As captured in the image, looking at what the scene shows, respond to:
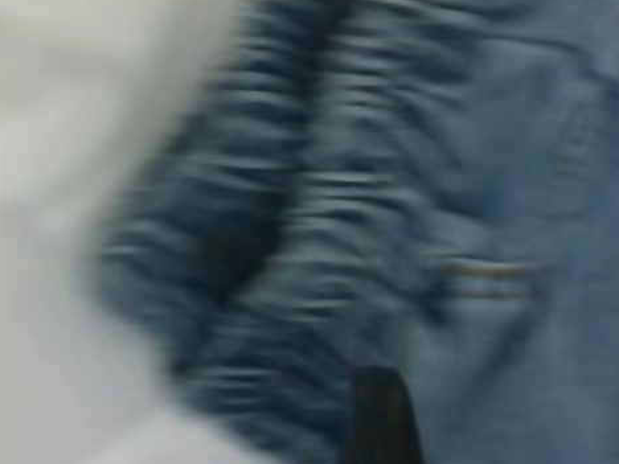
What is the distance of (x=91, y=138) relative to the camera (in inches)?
8.31

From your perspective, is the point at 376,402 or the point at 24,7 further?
the point at 24,7

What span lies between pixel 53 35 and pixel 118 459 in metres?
0.113

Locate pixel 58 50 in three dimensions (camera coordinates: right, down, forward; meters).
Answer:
(-0.064, -0.046, 0.207)

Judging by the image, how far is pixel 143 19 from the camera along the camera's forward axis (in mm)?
214

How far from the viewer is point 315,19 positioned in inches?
8.71

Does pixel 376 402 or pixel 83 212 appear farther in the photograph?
pixel 83 212

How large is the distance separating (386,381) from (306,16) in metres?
0.129

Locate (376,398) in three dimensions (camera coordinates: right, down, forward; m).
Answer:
(0.009, 0.023, 0.113)

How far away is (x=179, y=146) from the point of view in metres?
0.214

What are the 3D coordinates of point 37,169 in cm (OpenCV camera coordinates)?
(-6.9, -1.6, 20.5)

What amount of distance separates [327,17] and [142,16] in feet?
0.162

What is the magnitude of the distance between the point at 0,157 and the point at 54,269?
31 millimetres

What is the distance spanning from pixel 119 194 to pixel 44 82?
0.034m

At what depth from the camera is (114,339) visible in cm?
21.6

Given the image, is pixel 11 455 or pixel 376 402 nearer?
pixel 376 402

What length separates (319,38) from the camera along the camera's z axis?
0.724 ft

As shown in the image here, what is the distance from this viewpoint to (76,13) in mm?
206

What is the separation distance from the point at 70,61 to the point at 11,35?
0.050ft

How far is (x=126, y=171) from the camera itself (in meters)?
0.215

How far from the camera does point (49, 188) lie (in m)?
0.207
